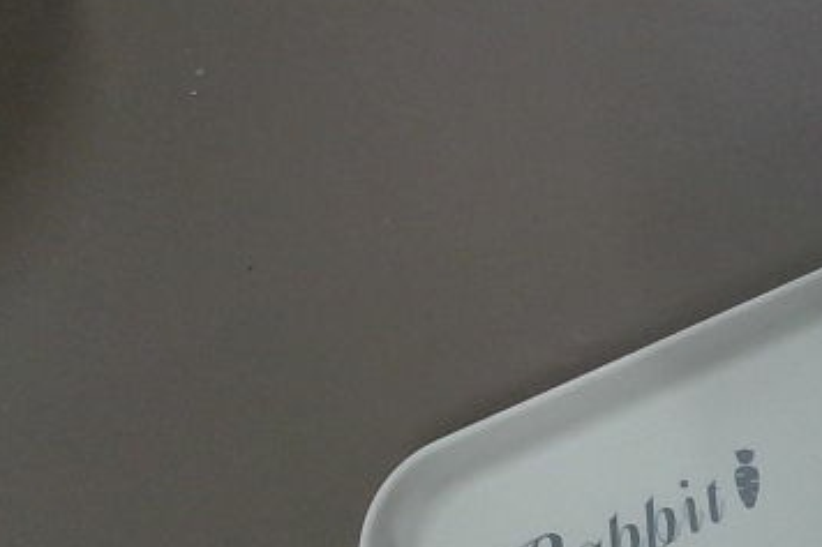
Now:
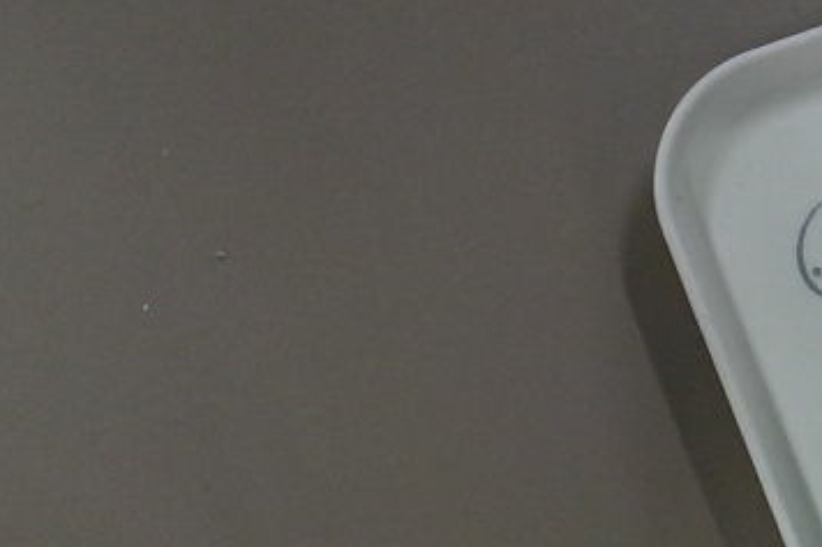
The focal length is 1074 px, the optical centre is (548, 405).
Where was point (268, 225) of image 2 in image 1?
out of view
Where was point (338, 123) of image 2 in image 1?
[93, 519]
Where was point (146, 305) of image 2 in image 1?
out of view
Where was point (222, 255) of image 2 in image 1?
out of view
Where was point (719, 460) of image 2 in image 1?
out of view
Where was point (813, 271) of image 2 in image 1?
out of view
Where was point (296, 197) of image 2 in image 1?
out of view
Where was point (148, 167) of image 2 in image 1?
out of view
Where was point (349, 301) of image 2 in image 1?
out of view
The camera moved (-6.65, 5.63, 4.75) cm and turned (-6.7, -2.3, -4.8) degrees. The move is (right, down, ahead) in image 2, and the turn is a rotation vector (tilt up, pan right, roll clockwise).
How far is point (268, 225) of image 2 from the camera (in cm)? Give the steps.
In image 1: out of view, so can't triangulate
Depth ~ 26.4 cm
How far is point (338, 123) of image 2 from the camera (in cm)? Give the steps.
In image 1: (93, 519)
Lens distortion: small
Without the rotation = (93, 519) rotated by (6.7, 2.3, 4.8) degrees = (142, 356)
Parallax in y = 356 - 123 = 233 px
Pixels from centre = 356 - 405 = -49 px
Depth = (focal length * move down - pixels from centre * move ahead) / parallax = (1074 * 5.63 - (-49) * 4.75) / 233 = (6046.62 - (-232.75)) / 233 = 6279.37 / 233 = 27.0 cm
